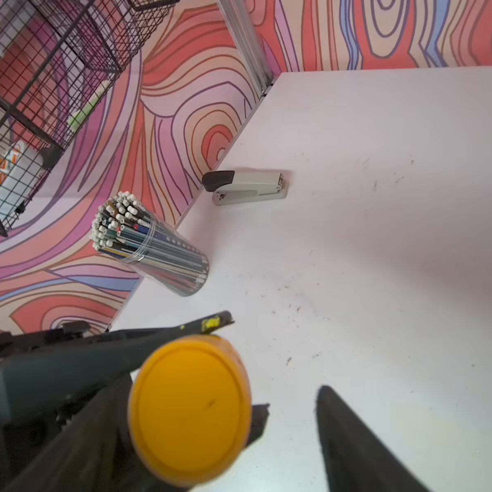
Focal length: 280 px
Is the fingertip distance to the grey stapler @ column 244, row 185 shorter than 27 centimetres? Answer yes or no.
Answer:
No.
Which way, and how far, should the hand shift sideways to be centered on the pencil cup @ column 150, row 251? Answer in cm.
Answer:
Left by 10 centimetres.
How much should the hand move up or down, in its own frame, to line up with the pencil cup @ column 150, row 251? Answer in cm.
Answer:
Down by 9 centimetres.
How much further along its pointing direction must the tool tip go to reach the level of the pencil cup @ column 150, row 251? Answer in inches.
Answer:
Approximately 11 inches.
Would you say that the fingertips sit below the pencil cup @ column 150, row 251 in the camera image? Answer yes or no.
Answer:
Yes.
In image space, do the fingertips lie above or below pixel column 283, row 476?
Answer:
Above.
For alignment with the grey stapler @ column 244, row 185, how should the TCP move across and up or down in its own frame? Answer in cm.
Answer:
Right by 4 centimetres, down by 4 centimetres.
